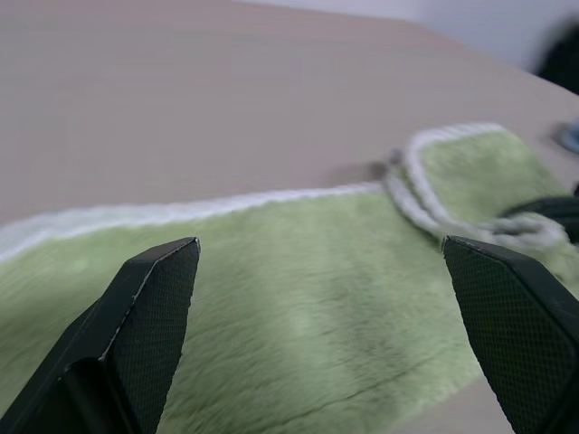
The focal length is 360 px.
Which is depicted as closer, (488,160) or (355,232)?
(355,232)

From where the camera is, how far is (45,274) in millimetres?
133

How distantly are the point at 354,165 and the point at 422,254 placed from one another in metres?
0.095

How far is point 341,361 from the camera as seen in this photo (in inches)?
5.18

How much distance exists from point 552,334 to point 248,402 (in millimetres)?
88

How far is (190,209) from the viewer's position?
17.8cm

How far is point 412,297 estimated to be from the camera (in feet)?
0.526

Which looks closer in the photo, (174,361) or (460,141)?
(174,361)

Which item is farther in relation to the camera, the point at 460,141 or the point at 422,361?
the point at 460,141

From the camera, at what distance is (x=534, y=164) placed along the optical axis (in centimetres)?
26.3

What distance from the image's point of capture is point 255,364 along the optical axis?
4.84 inches

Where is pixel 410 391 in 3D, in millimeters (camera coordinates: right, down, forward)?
(44, 64, 130)

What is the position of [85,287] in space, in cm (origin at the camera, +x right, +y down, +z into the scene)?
(-7.7, 2.6, 13.3)

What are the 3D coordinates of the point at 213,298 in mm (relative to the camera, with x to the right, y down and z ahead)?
(-29, 31, 139)

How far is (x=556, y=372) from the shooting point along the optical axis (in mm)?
60

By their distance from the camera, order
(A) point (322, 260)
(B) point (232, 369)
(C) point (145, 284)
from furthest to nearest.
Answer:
(A) point (322, 260) > (B) point (232, 369) > (C) point (145, 284)

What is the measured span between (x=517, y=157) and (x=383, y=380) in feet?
0.691

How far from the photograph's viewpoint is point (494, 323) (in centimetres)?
7.7

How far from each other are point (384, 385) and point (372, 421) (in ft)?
0.048

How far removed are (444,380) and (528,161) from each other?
0.662ft

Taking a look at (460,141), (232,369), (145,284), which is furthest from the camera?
(460,141)

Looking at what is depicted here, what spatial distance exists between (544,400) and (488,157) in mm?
222

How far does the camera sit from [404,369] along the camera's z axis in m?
0.135
